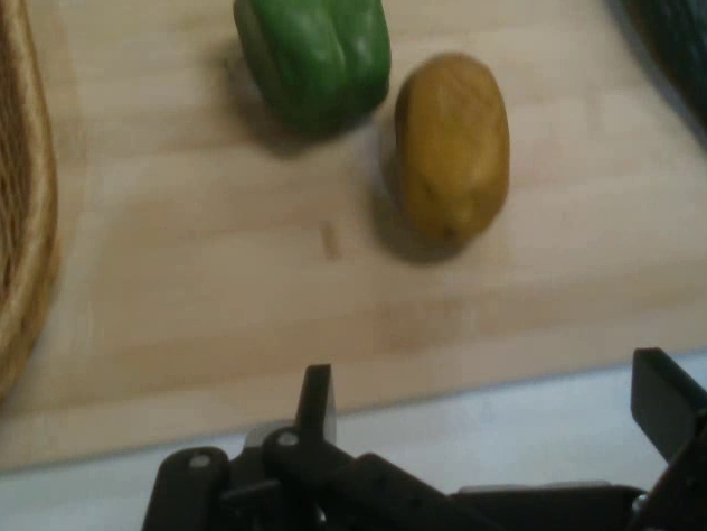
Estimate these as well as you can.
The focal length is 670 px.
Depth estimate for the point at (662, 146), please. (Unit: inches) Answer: Around 14 in
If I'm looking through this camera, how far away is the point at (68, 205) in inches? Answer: Around 13 in
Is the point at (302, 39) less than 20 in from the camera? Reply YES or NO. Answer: YES
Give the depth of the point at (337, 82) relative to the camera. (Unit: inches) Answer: Around 13 in
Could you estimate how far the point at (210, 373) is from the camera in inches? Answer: Around 13 in
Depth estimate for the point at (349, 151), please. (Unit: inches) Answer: Around 14 in
